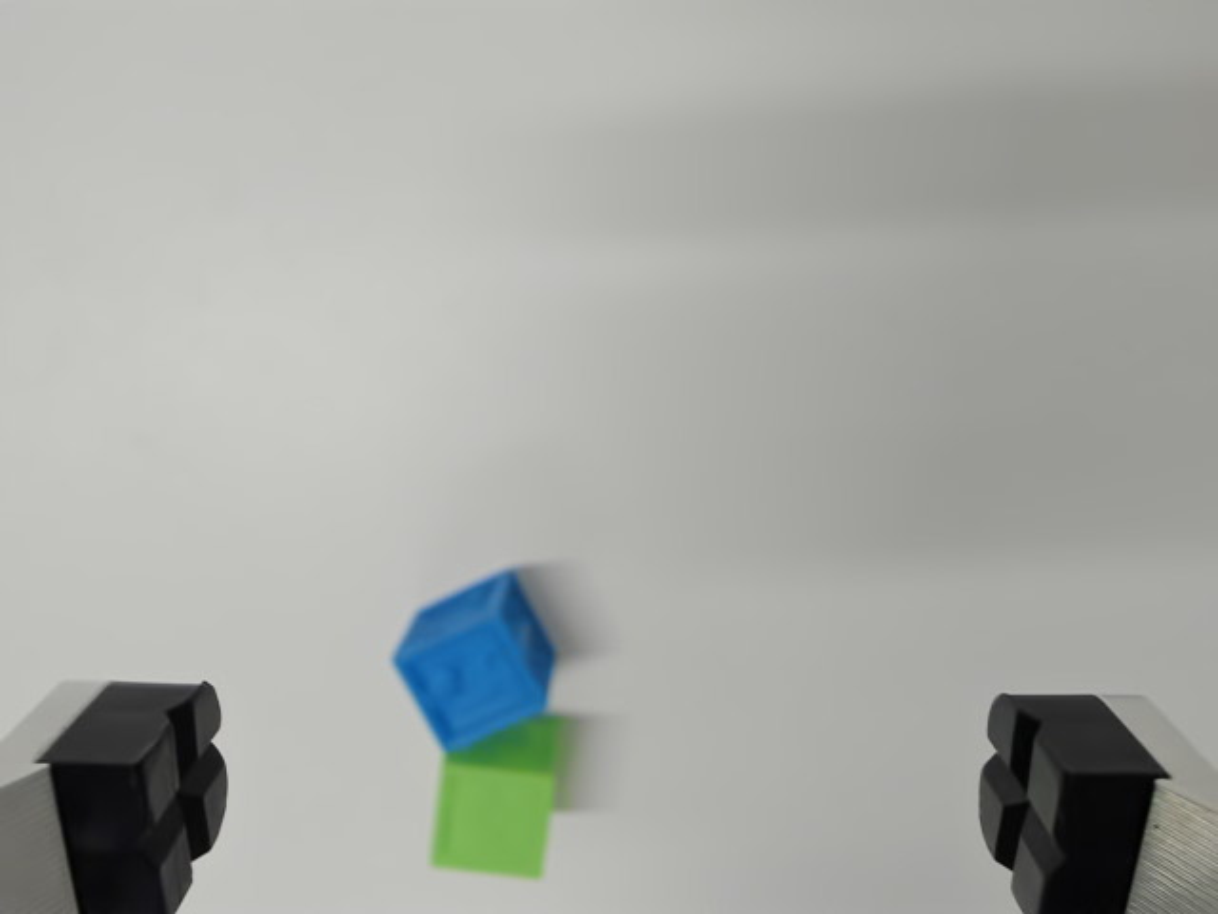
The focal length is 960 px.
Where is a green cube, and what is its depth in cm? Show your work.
Location: (501, 798)
Opposite edges: (440, 785), (554, 799)
Size in the image = √((554 - 440)² + (799 - 785)²) = 115 px
Physical size ≈ 5.3 cm
Distance = focal length × physical size / size in the image = 960 × 5.3 / 115 = 44.2 cm
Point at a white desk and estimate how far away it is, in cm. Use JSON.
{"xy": [762, 286], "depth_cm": 44.5}
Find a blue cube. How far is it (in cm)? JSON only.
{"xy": [474, 657], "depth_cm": 43.7}
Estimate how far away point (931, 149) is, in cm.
43.0
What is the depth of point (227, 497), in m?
0.471
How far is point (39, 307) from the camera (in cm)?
45.0
